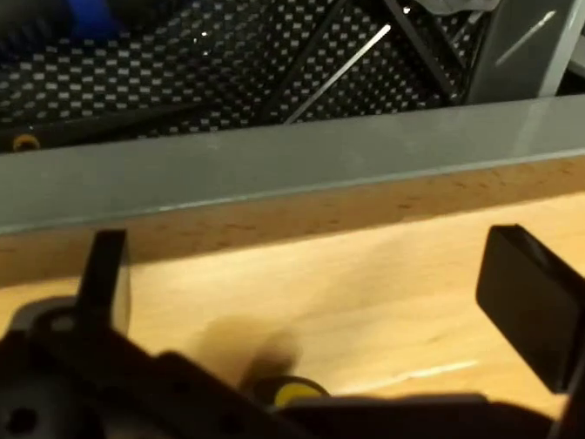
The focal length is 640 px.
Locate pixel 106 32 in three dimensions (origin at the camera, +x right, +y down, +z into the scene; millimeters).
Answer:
(-61, -61, 205)

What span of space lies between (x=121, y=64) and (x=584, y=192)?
16.9cm

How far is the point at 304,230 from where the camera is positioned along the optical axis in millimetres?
179

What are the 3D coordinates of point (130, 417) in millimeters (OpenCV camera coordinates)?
(-23, 28, 86)

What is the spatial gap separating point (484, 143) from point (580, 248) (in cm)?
4.8

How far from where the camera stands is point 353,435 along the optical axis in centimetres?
8.9

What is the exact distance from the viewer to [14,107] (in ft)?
0.770

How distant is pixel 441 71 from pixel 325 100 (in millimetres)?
57

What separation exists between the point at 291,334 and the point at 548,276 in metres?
0.084

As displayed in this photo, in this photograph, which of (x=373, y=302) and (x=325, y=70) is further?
(x=325, y=70)

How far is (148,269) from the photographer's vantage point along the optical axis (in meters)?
0.159

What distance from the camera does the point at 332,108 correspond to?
0.998 ft

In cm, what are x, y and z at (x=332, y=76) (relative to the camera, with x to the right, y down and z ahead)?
(1.7, -6.4, 29.3)

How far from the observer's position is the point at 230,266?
17.0 centimetres

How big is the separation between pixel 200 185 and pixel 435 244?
73 mm

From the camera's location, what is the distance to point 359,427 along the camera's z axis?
0.297ft

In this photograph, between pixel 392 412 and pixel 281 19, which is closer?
pixel 392 412

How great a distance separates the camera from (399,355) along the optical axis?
0.228 m

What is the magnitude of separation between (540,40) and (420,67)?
5.0 cm

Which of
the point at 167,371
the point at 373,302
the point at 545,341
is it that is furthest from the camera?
the point at 373,302

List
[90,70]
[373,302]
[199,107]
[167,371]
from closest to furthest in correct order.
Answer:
[167,371], [373,302], [90,70], [199,107]

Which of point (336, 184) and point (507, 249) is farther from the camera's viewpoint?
point (336, 184)

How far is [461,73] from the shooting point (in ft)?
1.054
